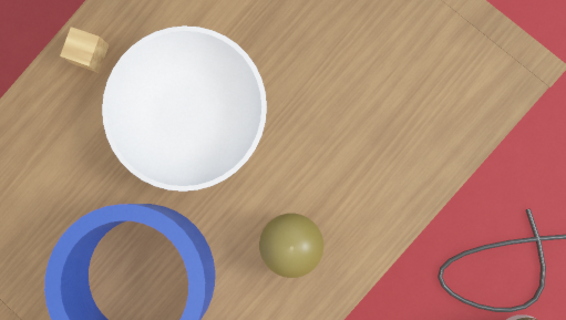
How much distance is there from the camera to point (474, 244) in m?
0.681

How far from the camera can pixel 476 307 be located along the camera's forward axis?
2.201 ft

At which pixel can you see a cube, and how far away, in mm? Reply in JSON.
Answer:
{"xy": [84, 50], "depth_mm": 364}

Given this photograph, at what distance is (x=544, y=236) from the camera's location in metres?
0.677

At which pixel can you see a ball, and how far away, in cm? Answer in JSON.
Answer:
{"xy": [291, 245], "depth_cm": 33.6}

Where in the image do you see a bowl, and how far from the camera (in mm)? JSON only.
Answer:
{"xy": [184, 109], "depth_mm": 377}

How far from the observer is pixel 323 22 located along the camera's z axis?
0.385 metres

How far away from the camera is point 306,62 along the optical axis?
383 millimetres

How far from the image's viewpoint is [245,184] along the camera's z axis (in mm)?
378

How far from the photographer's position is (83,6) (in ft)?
1.269

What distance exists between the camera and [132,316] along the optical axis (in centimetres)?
37.2
